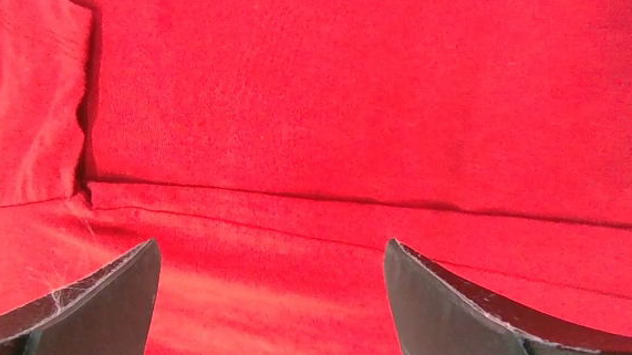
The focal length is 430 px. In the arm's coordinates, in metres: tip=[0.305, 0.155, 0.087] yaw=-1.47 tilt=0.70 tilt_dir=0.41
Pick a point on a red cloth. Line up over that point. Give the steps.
Red cloth: pixel (313, 95)
Spot straight below the gripper: (307, 206)
Gap right in the picture ~ 0.002 m
Gap up in the picture ~ 0.054 m
Picture right, in the arm's axes = (cos(yaw), sin(yaw)) = (cos(-1.47), sin(-1.47)) = (0.101, -0.995)
Picture up, in the arm's axes = (-sin(yaw), cos(yaw)) = (0.995, 0.101)
Move = gap right * picture right + gap up * picture up = 0.002 * (0.101, -0.995) + 0.054 * (0.995, 0.101) = (0.054, 0.003) m
Goal = tip + move = (0.305, 0.155) + (0.054, 0.003) = (0.359, 0.158) m
Length of the move = sqrt(0.054**2 + 0.003**2) = 0.054 m
Already lined up (within 0.02 m)? 0.054 >= 0.02, so no
